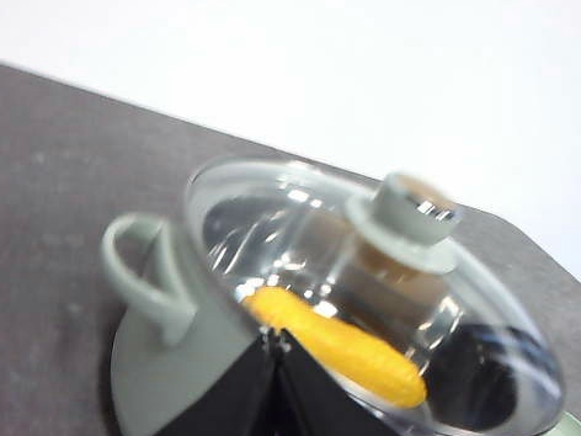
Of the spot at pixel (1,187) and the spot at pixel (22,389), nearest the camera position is the spot at pixel (22,389).
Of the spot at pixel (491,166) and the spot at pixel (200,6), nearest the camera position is the spot at pixel (200,6).
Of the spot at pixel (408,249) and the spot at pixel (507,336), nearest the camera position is the spot at pixel (408,249).
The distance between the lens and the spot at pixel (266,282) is 392 mm.
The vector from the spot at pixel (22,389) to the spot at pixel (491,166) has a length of 954 mm.
